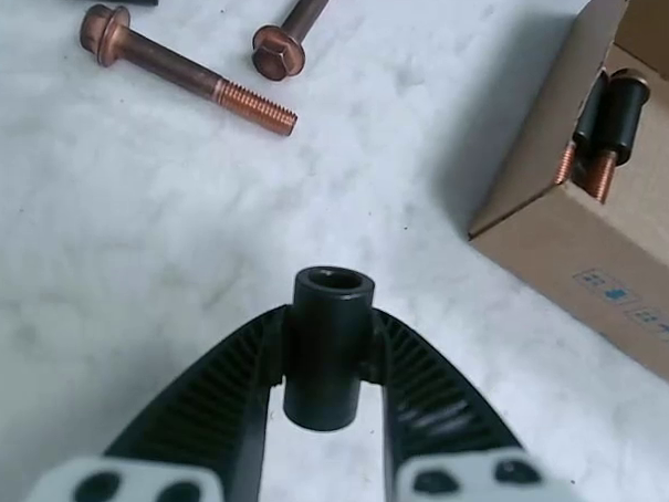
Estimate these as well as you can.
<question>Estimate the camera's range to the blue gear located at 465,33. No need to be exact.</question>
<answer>I can't spot any blue gear.</answer>
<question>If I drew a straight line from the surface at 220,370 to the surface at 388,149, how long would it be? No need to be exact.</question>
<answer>around 11 cm</answer>
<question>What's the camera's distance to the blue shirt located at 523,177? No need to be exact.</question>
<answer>I don't see any blue shirt in this image.</answer>
